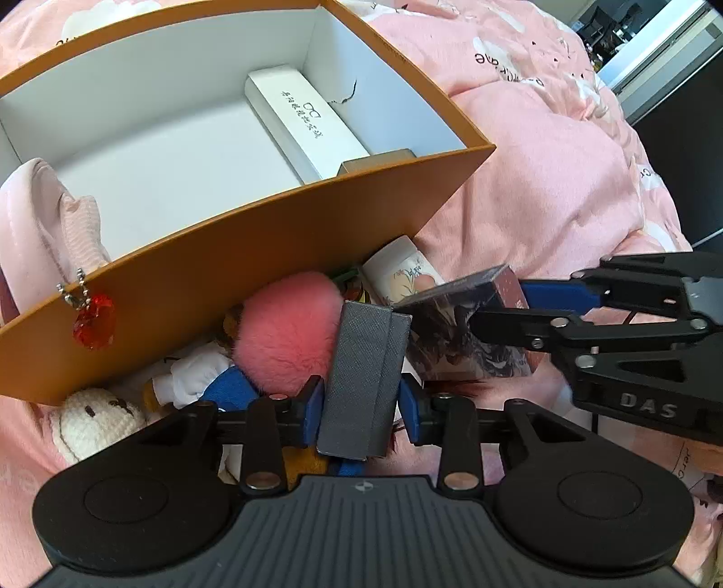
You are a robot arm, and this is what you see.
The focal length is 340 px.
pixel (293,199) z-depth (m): 0.117
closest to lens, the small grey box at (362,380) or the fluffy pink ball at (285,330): small grey box
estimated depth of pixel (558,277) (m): 0.226
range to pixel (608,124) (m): 0.513
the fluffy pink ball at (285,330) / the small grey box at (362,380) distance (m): 0.052
